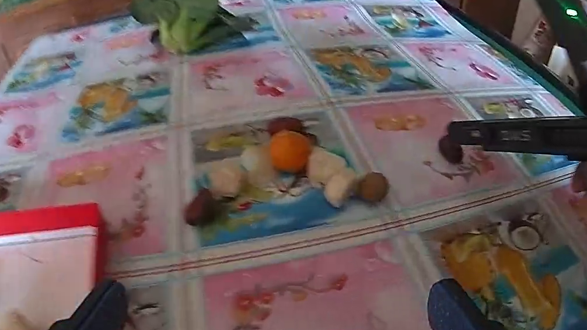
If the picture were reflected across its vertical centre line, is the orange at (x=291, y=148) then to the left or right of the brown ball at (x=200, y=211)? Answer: left
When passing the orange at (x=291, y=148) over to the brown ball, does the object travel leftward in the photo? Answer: yes
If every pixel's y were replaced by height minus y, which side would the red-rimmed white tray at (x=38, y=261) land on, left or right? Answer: left
